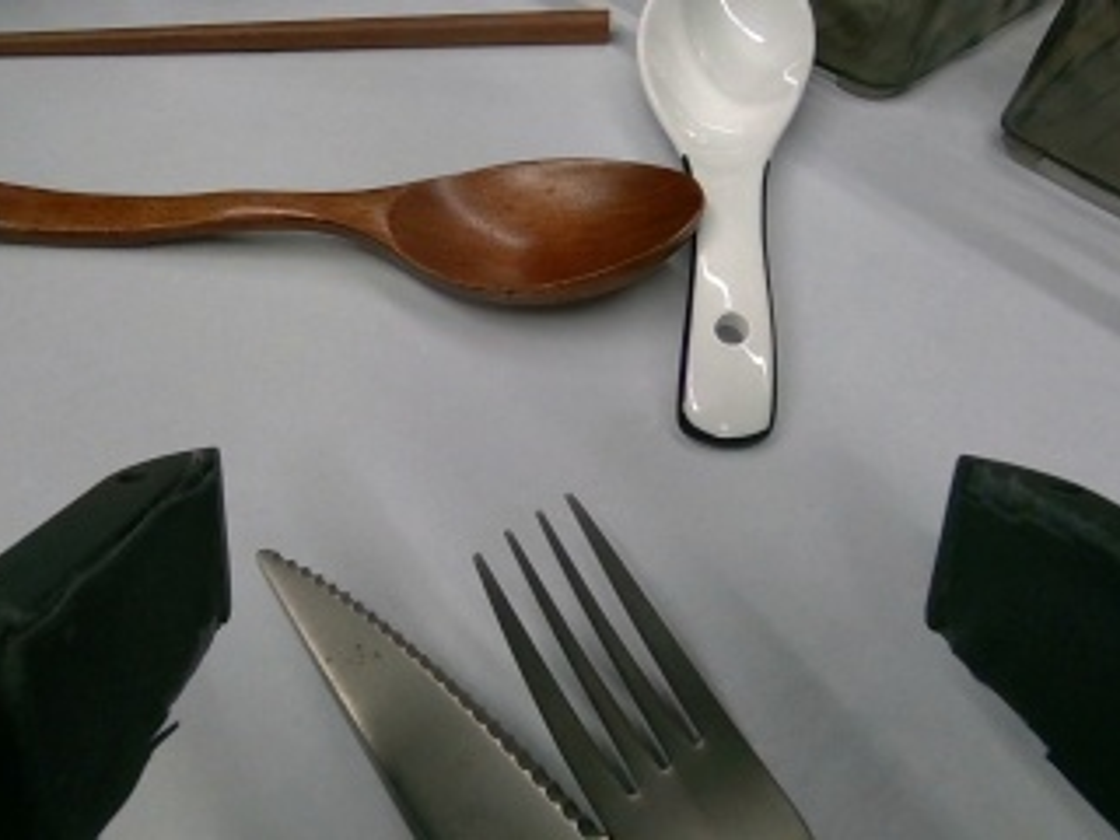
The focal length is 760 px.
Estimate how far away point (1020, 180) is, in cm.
17.0
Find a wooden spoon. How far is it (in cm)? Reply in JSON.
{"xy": [530, 236], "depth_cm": 15.4}
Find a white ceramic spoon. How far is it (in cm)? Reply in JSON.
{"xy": [726, 47], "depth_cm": 18.8}
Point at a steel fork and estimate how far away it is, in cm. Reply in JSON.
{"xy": [694, 789], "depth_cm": 10.5}
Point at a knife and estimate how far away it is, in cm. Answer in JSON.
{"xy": [470, 792], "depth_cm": 10.5}
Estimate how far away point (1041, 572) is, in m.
0.07
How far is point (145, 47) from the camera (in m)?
0.23
